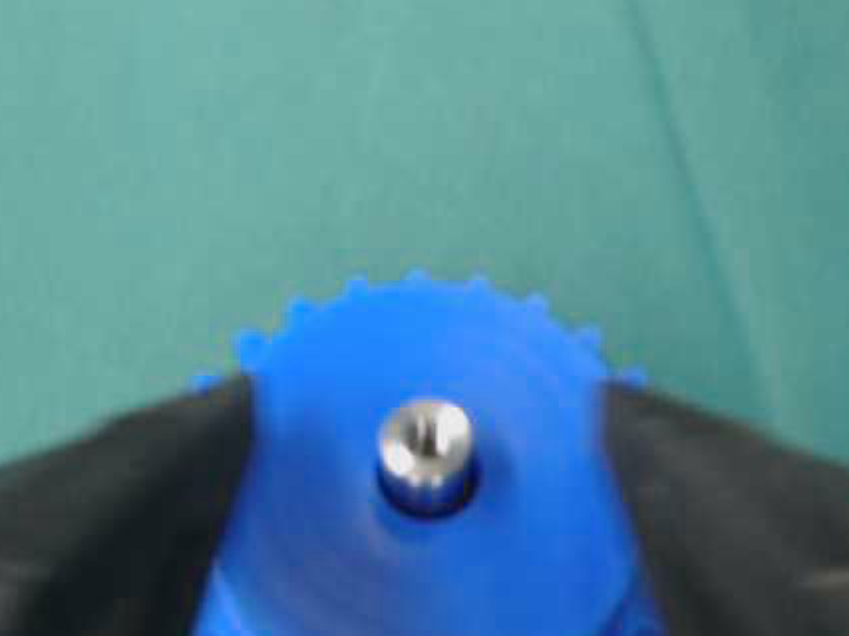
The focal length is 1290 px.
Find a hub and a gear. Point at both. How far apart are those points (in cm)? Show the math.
Hub: pixel (426, 442), depth: about 16.8 cm
Gear: pixel (422, 623), depth: about 16.2 cm
Gap in the image plane: about 2.2 cm
Depth gap = 16.8 - 16.2 = 0.6 cm
Straight-line distance = sqrt(gap in the image plane^2 + depth gap^2) = sqrt(2.2^2 + 0.6^2) = 2.3 cm
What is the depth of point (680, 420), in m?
0.136
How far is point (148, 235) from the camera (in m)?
0.236
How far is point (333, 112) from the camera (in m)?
0.250
